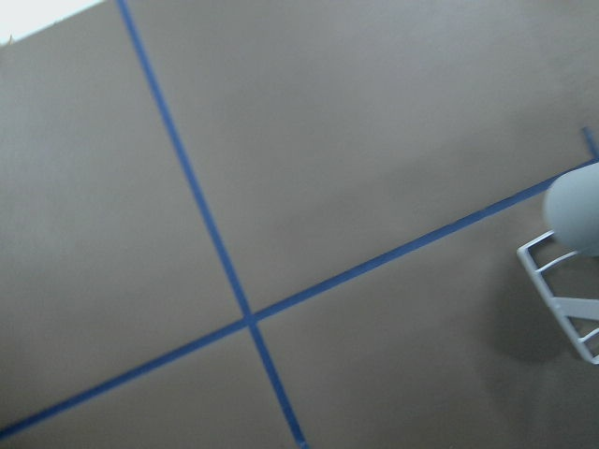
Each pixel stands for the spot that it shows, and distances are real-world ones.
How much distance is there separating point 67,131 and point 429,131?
40.3 centimetres

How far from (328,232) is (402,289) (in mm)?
98

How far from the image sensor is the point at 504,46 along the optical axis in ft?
1.570

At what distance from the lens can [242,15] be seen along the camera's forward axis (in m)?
0.498

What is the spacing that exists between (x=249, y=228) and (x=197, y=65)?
0.646 feet

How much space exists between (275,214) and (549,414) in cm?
34.2

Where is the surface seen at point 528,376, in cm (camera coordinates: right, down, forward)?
(22.9, 15.0, 43.6)

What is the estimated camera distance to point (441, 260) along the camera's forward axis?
45.4cm

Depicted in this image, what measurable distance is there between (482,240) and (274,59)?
0.987ft

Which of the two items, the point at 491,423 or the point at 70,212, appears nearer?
the point at 491,423

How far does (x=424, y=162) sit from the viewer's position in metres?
0.468

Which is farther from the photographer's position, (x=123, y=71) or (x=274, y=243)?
(x=123, y=71)

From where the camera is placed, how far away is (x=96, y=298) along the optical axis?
1.532 feet

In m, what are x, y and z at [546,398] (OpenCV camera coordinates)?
(0.245, 0.171, 0.432)

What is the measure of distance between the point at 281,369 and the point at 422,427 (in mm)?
153

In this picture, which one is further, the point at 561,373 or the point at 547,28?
the point at 547,28

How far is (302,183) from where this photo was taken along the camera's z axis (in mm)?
472

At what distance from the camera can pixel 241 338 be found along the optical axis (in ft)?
1.491

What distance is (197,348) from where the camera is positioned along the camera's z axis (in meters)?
0.455

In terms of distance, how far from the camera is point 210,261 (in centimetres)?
46.6

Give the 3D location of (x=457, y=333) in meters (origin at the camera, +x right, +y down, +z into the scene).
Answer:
(0.160, 0.109, 0.444)
